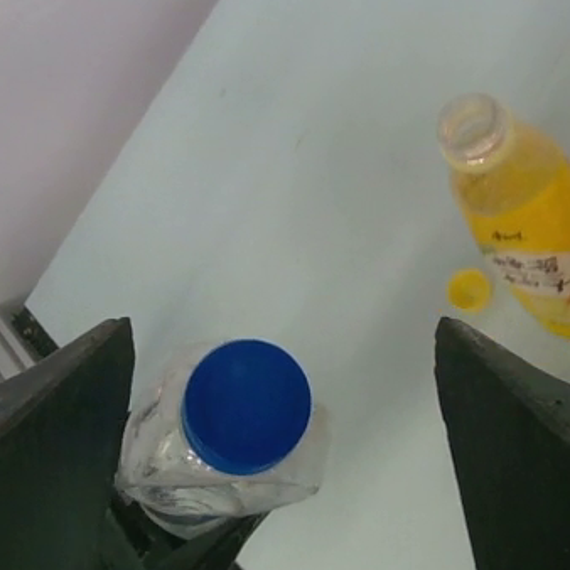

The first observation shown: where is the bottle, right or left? right
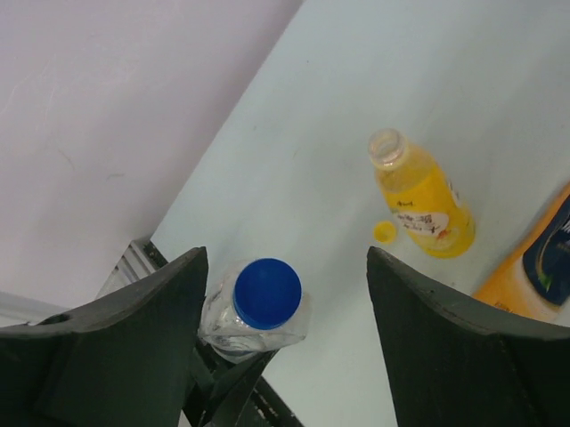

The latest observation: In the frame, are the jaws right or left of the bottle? left
